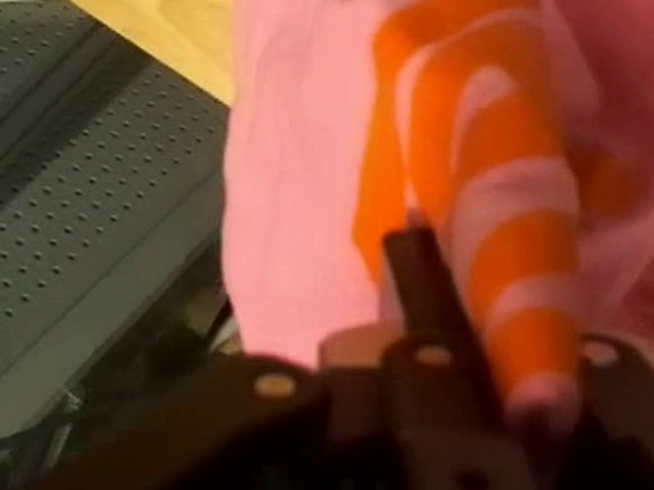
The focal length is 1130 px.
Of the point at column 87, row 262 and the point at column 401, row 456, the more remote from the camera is the point at column 87, row 262.
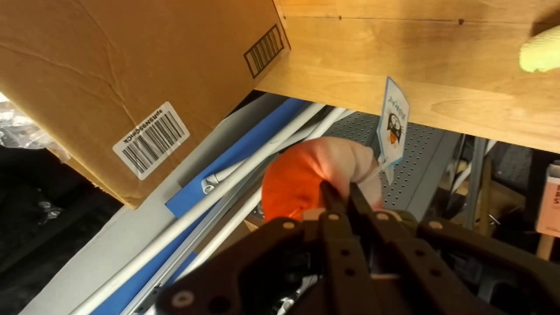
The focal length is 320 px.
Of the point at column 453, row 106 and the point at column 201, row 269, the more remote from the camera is the point at column 453, row 106.
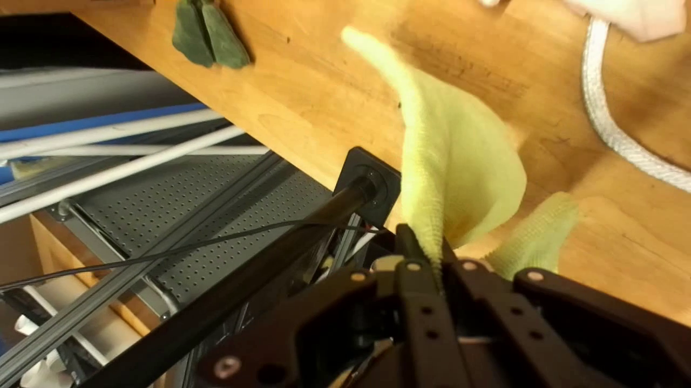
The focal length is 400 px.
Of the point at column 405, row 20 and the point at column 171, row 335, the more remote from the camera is the point at column 405, row 20.
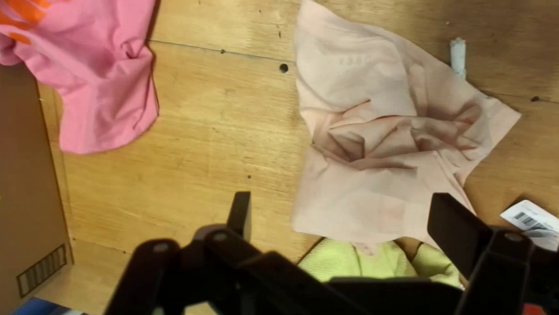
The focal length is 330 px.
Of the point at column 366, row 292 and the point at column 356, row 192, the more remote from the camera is the point at column 356, row 192.
